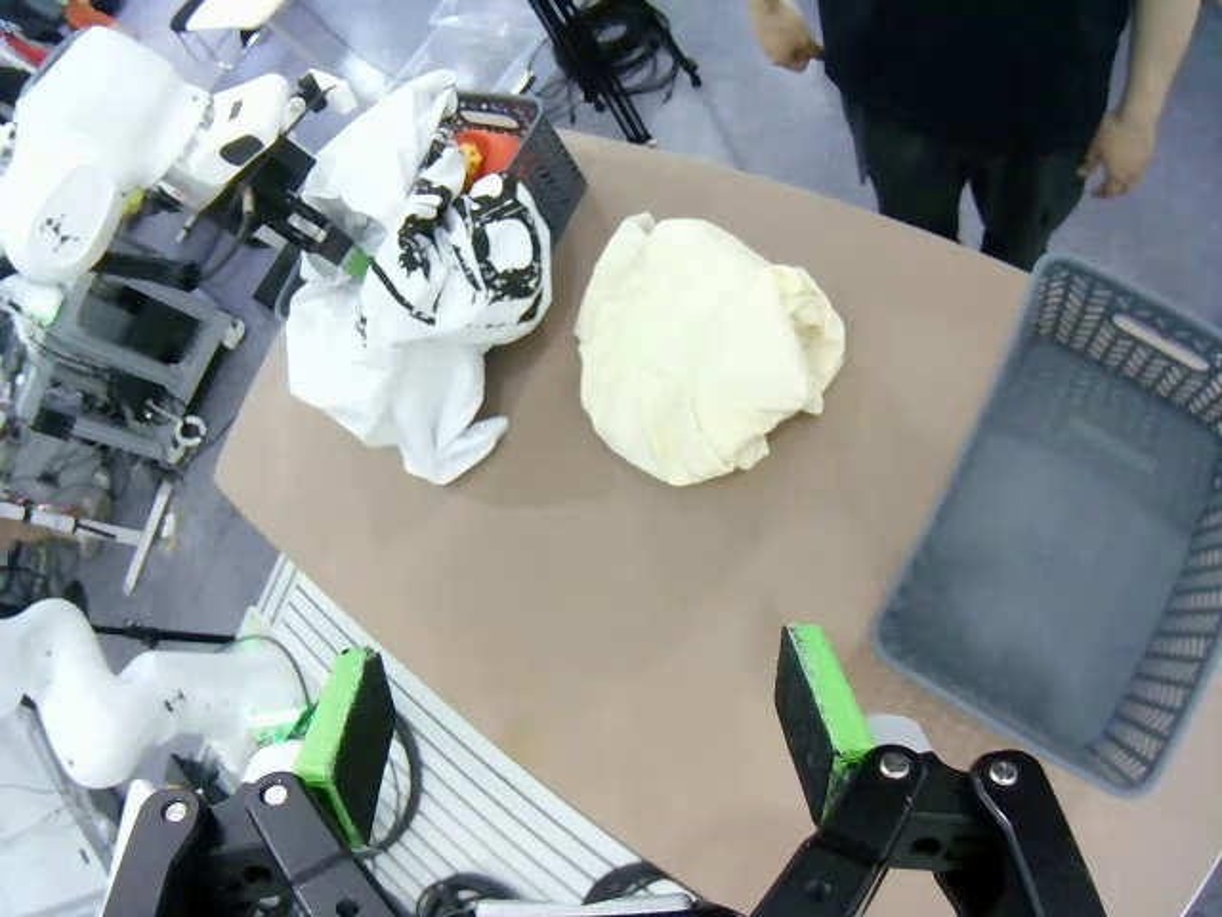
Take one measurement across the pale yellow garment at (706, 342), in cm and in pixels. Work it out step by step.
Actual size ≈ 20.5 cm
Edge pixels: (643, 468), (752, 251)
Apparent size = √((752 − 643)² + (468 − 251)²) = 243 px
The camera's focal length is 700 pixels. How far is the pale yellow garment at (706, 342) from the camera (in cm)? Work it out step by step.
Distance = focal length × actual size ÷ apparent size = 700 × 20.5 ÷ 243 = 59.1 cm
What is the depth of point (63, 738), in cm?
53.2
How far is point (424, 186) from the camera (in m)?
0.530
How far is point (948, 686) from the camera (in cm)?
38.7
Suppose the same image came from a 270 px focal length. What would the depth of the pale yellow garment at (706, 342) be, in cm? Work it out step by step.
Distance = focal length × actual size ÷ apparent size = 270 × 20.5 ÷ 243 = 22.8 cm
